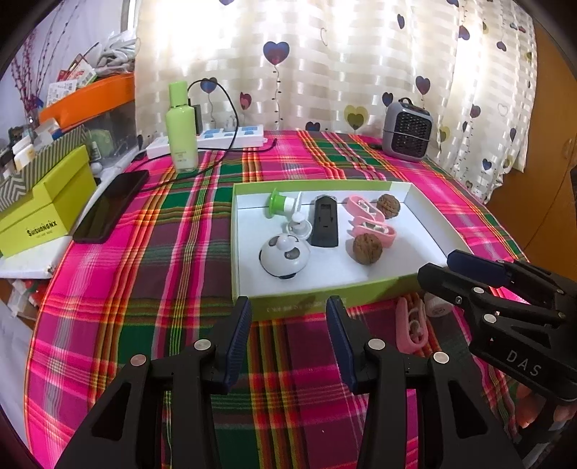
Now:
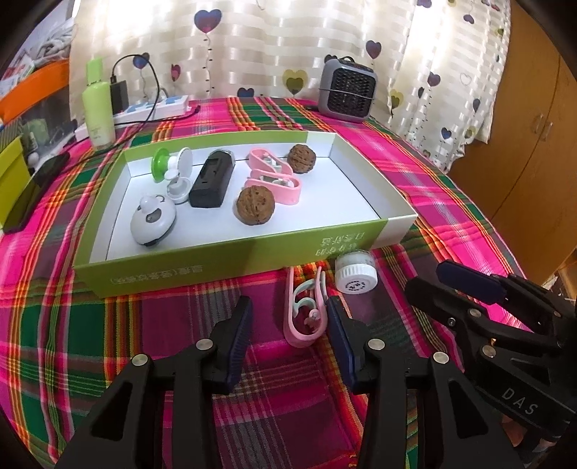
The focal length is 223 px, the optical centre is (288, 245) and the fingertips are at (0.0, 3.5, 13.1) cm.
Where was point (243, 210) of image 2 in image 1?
[361, 253]
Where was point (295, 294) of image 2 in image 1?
[408, 318]
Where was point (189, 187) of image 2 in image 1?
[310, 228]
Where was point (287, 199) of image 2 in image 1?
[386, 243]
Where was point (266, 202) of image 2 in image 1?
[378, 248]
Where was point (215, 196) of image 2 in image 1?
[333, 238]
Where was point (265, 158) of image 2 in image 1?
[362, 205]
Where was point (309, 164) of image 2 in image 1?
[396, 212]
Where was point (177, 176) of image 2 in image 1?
[303, 220]
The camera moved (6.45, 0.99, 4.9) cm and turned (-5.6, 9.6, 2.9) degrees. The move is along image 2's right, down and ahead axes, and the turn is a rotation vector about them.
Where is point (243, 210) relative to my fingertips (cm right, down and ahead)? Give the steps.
Match in image 1: (361, 253)
Lens distortion: small
Corrected for the turn = (361, 253) rotated by (5.6, -9.6, -2.9) degrees = (321, 229)
Shift in x = 321 - 243 = 78 px
Pixels from centre = 321 - 288 = 33 px
Depth = (focal length * move right - pixels from centre * move ahead) / shift = (223 * 6.45 - 33 * 4.9) / 78 = (1438.35 - 161.7) / 78 = 1276.65 / 78 = 16.4 cm
Right of the camera ~ -3.4 cm
Down from the camera ~ -2.7 cm
Offset = (right, down, depth) - fingertips = (-3.4, -2.7, 16.4) - (0.0, 3.5, 13.1) = (-3.4, -6.2, 3.3) cm
Is that point where the fingertips would close? no
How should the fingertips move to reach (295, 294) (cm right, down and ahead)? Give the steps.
Match in image 1: (408, 318)
Lens distortion: too large to triangulate
Depth by eye ~ 12.7 cm
Right of the camera = (x - centre x) * depth / focal length = (295 - 288) * 12.7 / 223 = 0.4 cm
Down from the camera = (y - centre y) * depth / focal length = (294 - 245) * 12.7 / 223 = 2.8 cm
Offset = (right, down, depth) - fingertips = (0.4, 2.8, 12.7) - (0.0, 3.5, 13.1) = (0.4, -0.7, -0.4) cm
Is that point where the fingertips would close? yes
